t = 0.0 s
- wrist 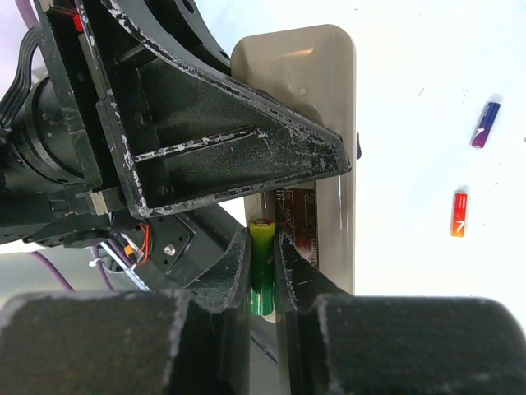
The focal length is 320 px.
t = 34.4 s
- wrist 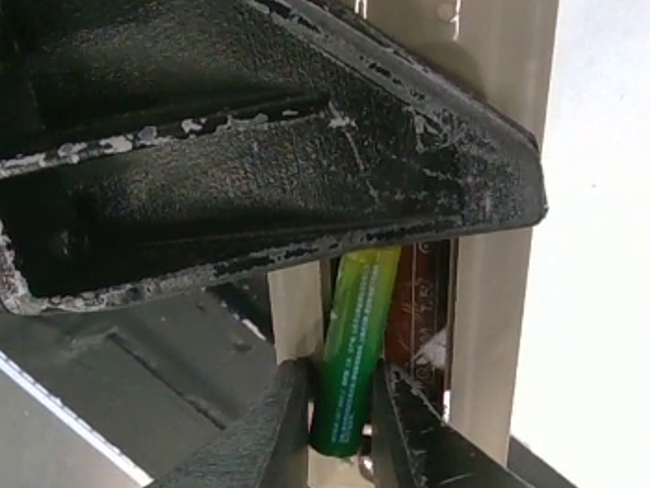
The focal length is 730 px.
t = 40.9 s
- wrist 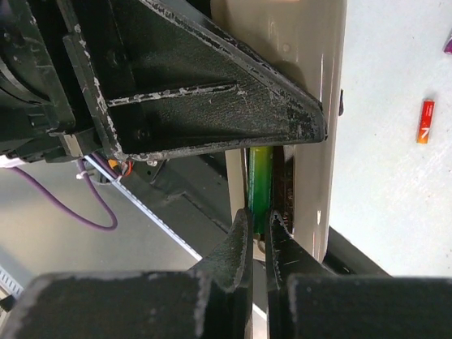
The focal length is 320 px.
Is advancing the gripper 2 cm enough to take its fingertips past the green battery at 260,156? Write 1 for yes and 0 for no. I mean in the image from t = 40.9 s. 1
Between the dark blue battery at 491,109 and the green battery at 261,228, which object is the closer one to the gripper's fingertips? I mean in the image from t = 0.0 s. the green battery
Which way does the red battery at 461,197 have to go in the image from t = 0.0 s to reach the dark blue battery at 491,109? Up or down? up
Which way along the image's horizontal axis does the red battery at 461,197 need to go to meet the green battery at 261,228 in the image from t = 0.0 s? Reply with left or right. left
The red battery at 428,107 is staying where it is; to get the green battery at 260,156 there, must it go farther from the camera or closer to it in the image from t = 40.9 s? farther
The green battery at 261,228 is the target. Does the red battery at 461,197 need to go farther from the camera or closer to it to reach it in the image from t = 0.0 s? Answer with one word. closer
